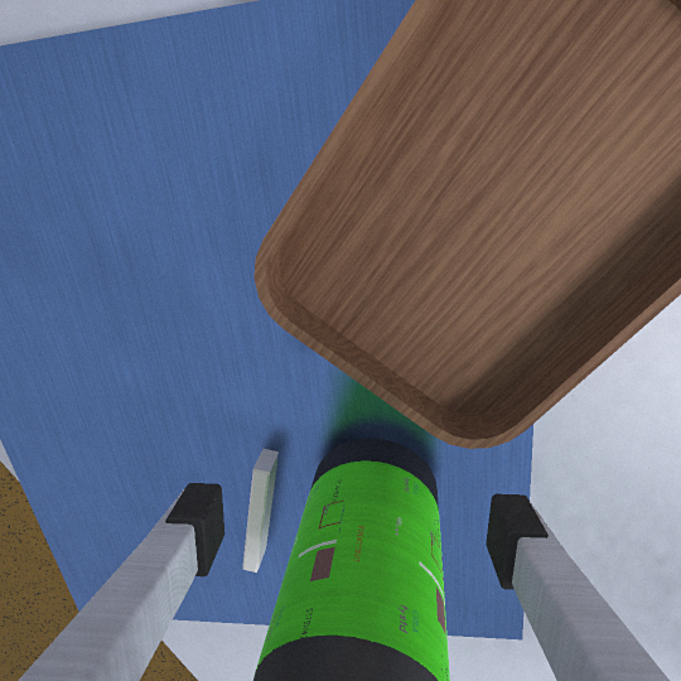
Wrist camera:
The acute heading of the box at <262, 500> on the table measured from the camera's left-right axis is 81°.
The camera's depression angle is 65°.
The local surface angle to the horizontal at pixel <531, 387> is 89°.
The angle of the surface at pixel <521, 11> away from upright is 90°.
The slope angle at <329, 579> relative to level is 90°.
